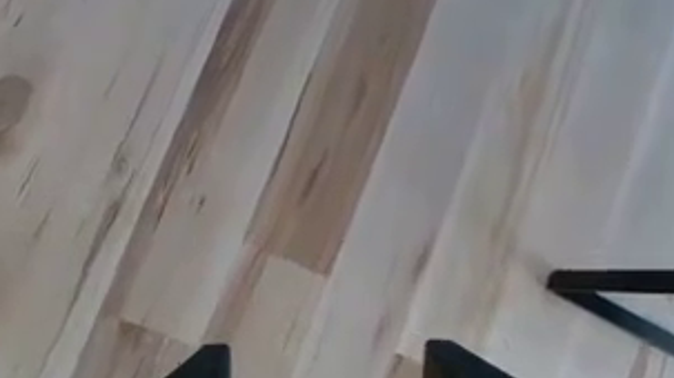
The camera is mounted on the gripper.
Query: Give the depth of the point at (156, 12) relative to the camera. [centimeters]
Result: Around 30.0 cm
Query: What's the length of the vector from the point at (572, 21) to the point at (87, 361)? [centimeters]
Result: Around 28.9 cm
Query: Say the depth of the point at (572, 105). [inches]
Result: Around 15.2 in
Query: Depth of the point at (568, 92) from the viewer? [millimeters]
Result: Around 384 mm
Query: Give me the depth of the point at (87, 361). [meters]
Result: Around 0.277 m
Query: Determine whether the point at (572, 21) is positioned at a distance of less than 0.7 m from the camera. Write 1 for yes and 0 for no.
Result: 1
